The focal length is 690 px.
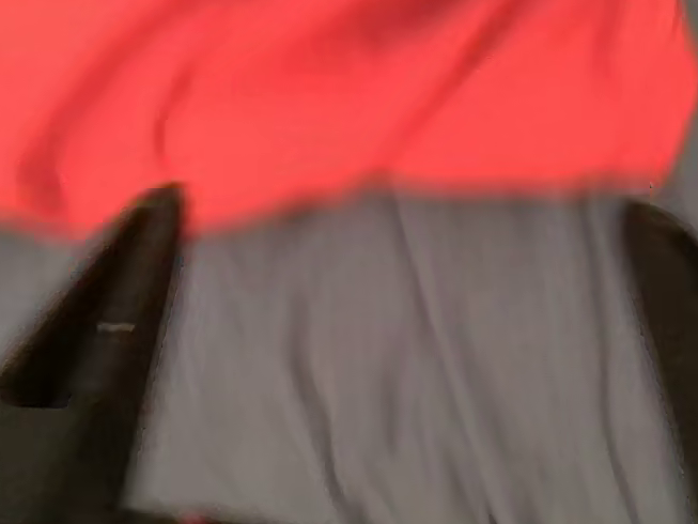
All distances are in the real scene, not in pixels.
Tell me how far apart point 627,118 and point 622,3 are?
32mm

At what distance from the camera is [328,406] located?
244 millimetres

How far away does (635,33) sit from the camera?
0.187m

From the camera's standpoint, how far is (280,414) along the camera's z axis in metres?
0.251

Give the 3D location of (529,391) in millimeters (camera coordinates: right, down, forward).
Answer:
(59, 42, 222)

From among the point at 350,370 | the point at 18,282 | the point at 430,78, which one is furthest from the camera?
the point at 18,282

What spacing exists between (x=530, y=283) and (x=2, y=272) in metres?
0.213

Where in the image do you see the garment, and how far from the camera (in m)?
(258,59), 0.226 m

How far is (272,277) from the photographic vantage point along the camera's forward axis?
0.801ft

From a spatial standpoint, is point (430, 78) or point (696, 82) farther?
point (430, 78)

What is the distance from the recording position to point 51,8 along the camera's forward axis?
25.2cm

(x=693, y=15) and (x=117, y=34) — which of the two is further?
(x=117, y=34)

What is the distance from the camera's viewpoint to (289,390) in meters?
0.248

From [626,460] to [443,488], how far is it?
6.1 centimetres

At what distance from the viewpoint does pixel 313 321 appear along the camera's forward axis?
241mm

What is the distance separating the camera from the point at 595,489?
22.9 centimetres

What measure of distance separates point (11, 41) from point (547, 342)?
0.744 feet

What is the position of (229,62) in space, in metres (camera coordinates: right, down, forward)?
(-0.041, -0.068, 0.230)
